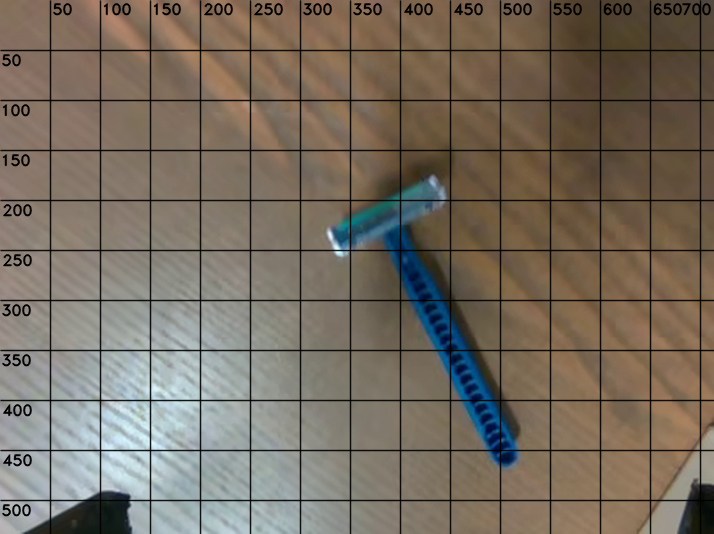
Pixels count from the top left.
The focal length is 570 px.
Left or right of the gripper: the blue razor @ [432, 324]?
Right

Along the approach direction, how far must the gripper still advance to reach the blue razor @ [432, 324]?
127mm

